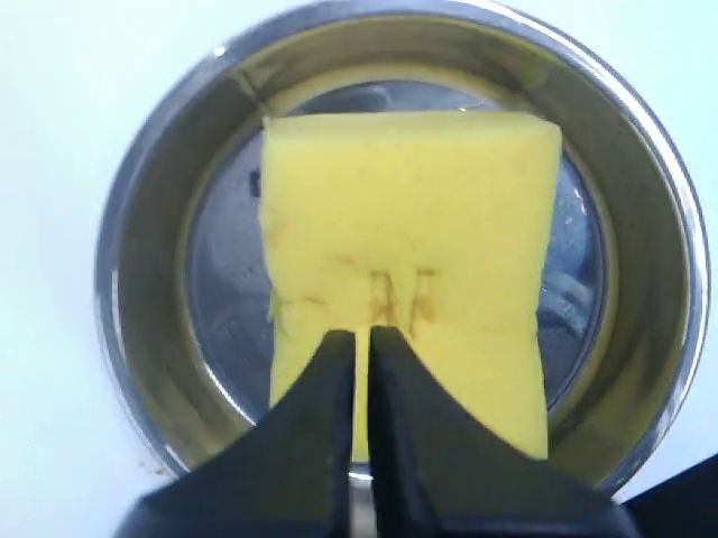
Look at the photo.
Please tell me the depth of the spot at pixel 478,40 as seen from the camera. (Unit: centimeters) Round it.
roughly 20 cm
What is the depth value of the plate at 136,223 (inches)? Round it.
roughly 8 in
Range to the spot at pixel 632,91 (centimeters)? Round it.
roughly 20 cm
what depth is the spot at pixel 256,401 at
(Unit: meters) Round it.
roughly 0.26 m
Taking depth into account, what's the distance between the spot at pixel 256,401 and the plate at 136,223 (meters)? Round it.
roughly 0.10 m
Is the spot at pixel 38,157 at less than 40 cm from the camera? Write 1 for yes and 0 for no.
1
